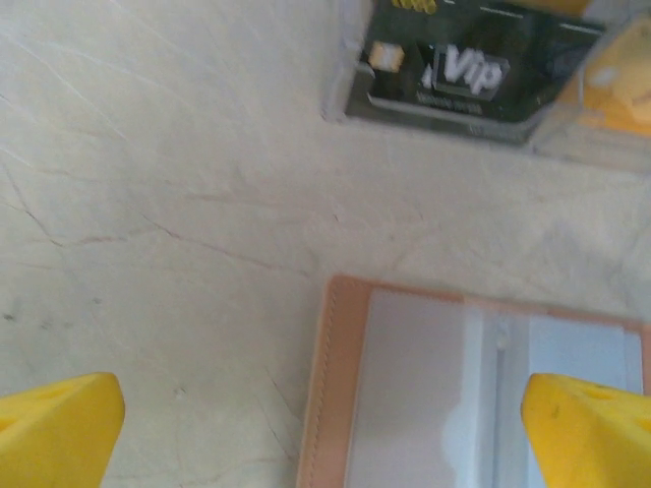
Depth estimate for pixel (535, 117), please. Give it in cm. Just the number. 17.0
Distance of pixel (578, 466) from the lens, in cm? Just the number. 7.6
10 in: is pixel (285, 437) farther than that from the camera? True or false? false
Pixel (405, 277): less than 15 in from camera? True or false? true
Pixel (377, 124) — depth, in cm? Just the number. 17.4
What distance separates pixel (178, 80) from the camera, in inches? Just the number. 6.3
